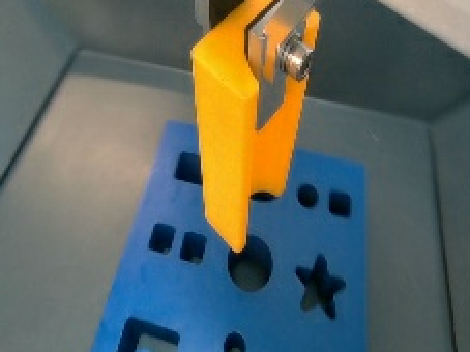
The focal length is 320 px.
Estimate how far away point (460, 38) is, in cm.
6.2
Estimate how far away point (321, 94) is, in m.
0.455
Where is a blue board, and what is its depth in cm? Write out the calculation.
Position in the image: (191, 328)
Opposite edges: (119, 272), (365, 272)
Span in the image = 365 − 119 = 246 px
Actual span ≈ 23.0 cm
Distance = focal length × actual span ÷ span in the image = 320 × 23.0 ÷ 246 = 29.9 cm
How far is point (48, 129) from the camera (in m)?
0.447
